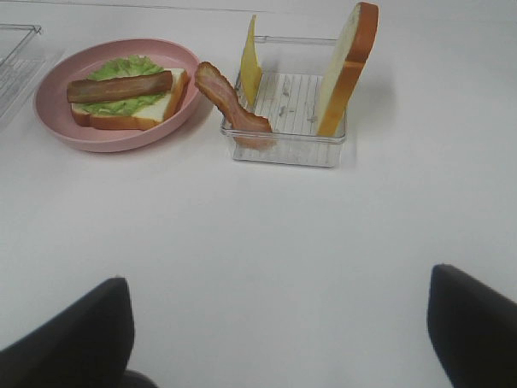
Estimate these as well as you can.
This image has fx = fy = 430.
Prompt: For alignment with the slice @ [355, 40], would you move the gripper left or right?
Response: right

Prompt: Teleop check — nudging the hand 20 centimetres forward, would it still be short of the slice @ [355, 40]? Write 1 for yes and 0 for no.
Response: 1

